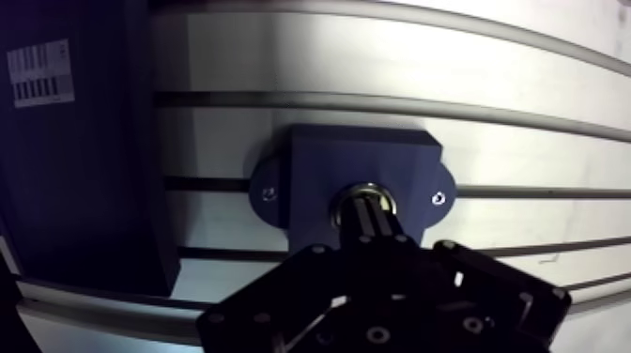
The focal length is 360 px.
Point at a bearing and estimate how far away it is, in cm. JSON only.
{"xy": [360, 191], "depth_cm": 17.3}
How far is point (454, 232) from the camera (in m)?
0.221
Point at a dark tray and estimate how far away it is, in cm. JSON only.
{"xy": [74, 169], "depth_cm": 18.7}
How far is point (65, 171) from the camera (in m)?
0.187
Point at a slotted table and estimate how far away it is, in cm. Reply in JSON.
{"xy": [526, 102], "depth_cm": 18.1}
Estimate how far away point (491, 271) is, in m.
0.112
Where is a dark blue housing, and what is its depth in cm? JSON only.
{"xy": [310, 169], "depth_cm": 17.2}
